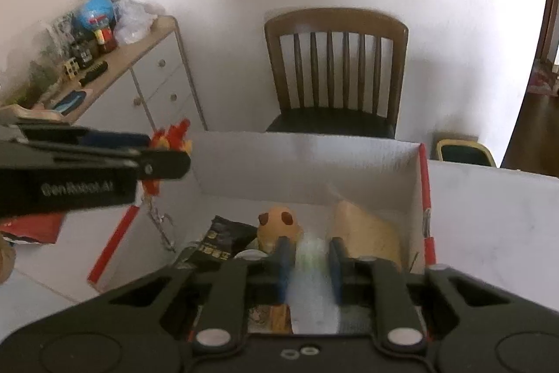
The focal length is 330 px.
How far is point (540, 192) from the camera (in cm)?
37.7
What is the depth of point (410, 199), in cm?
35.7
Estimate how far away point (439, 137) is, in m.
1.209
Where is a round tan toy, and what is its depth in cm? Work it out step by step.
Position in the image: (277, 223)
Edge pixels: (257, 235), (296, 220)
Span in the image = sqrt((296 - 257)**2 + (235 - 220)**2) = 42 px
Actual span ~ 4.0 cm
Depth = focal length * actual span / span in the image = 330 * 4.0 / 42 = 31.4 cm
